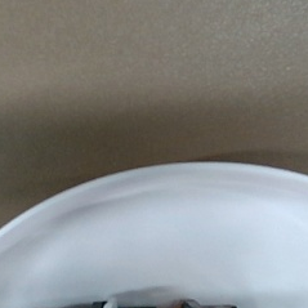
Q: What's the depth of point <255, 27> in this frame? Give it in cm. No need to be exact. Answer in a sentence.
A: Point <255, 27> lies at roughly 14 centimetres from the camera.
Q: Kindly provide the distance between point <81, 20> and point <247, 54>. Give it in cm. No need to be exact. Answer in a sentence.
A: Between point <81, 20> and point <247, 54>, the distance is 5 centimetres.
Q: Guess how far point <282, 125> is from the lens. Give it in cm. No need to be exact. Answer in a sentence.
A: Point <282, 125> is at a depth of 14 centimetres.
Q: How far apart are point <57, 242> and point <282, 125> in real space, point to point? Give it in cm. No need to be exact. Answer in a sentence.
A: The distance from point <57, 242> to point <282, 125> is 7 centimetres.
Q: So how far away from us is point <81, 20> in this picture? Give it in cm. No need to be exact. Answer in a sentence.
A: From where the picture was taken, point <81, 20> is about 14 centimetres away.
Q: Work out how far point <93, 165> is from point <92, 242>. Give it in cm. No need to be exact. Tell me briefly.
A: Straight-line distance, point <93, 165> to point <92, 242>: 2 centimetres.
